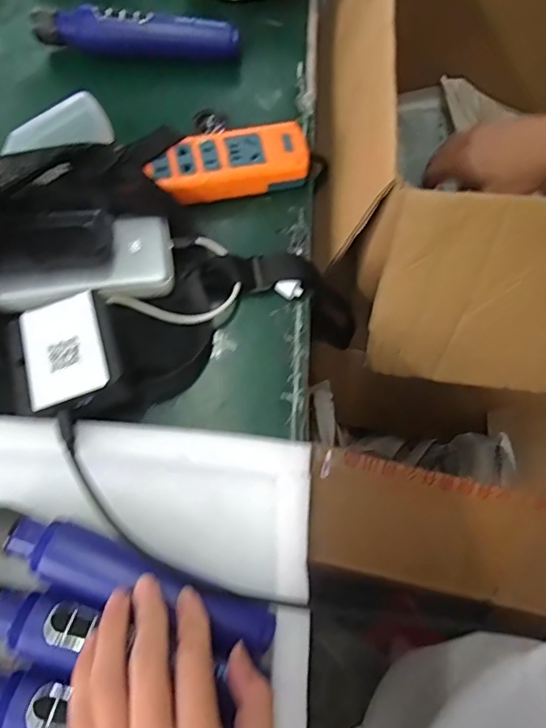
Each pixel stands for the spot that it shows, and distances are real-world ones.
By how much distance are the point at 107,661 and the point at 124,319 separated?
23.7 cm

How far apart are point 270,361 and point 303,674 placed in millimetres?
223

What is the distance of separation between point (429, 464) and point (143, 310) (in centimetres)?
47.6

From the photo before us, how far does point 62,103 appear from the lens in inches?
16.71

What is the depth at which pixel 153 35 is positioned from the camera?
0.474 meters

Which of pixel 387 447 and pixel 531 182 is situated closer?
pixel 531 182

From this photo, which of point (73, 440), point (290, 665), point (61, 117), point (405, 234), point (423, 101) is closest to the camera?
point (290, 665)

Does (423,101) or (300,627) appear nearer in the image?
(300,627)

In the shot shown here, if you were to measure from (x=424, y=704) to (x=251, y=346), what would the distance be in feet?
1.088

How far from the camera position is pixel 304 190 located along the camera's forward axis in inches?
18.02

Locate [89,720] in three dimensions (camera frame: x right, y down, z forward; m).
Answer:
(-0.089, 0.172, 0.232)

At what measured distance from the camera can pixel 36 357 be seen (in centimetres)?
33.5

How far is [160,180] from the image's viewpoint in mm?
411

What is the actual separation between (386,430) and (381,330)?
1.047 feet

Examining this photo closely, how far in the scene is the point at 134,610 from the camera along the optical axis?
273 mm

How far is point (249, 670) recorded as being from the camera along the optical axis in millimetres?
267

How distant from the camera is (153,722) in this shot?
226 mm

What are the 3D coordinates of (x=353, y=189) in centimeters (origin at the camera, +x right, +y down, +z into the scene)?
(6.6, -14.3, 41.2)

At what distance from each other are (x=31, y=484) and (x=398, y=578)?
368mm

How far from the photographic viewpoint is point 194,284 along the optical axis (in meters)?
0.398

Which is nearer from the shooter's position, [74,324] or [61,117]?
[74,324]

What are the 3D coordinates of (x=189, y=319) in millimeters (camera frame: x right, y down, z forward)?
(-67, -36, 393)

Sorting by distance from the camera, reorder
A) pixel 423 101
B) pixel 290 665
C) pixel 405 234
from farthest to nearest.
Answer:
pixel 423 101 → pixel 405 234 → pixel 290 665
